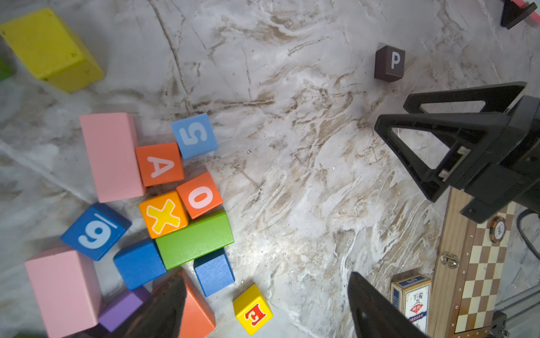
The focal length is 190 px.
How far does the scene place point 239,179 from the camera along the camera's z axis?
0.19 metres

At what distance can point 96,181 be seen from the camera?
0.451 feet

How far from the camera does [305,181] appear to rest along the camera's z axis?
0.21 meters

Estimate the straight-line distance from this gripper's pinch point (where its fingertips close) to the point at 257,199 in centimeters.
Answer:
10.4

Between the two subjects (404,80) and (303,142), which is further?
(404,80)

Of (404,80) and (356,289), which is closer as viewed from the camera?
(356,289)

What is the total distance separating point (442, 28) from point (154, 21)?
0.36 metres

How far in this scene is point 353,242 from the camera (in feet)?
0.80

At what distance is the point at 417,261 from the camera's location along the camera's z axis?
0.950 feet

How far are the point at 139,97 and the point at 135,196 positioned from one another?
75 mm

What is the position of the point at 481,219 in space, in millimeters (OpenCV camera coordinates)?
(158, 29, 139)

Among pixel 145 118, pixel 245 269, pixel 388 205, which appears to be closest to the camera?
pixel 145 118

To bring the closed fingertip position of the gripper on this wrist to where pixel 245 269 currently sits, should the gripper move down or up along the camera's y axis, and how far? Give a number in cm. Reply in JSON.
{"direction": "down", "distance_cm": 4.1}

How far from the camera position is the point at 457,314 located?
28.5cm

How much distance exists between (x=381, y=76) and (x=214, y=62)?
0.629 feet

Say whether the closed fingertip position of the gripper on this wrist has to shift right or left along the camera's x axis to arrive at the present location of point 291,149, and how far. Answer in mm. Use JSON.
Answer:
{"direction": "right", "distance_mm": 26}

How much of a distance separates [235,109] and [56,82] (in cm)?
12.1

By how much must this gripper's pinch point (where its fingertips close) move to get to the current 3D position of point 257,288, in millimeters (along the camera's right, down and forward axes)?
(-10, 58, 100)

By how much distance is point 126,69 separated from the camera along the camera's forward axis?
5.88 inches

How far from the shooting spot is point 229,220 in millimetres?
187

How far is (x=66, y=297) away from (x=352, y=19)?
0.35 m

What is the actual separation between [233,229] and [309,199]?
0.291 feet

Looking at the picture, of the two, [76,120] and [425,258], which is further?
[425,258]

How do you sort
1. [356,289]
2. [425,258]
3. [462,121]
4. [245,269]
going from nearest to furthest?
[356,289]
[462,121]
[245,269]
[425,258]

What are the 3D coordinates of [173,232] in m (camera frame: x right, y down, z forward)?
(-0.077, 0.044, 0.157)

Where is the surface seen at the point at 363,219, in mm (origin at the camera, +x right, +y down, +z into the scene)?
(125, 52, 245)

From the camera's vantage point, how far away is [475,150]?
124mm
